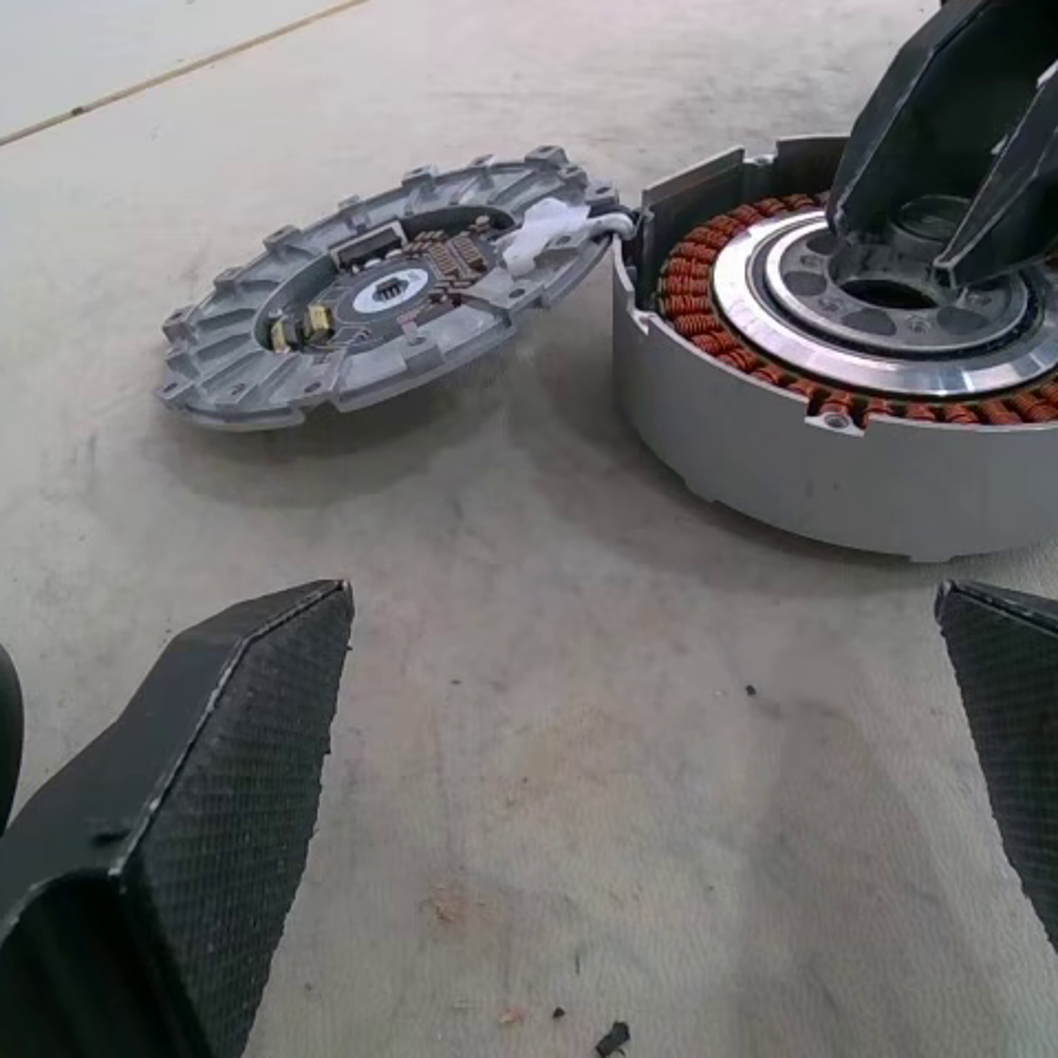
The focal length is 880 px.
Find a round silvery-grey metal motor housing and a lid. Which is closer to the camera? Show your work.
Round silvery-grey metal motor housing: pixel (900, 486), depth ≈ 11.5 cm
Lid: pixel (371, 303), depth ≈ 16.2 cm
Compare the depths: 11.5 < 16.2
Answer: round silvery-grey metal motor housing
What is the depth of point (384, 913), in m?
0.096
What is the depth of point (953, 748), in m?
0.108
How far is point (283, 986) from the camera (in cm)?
9.1
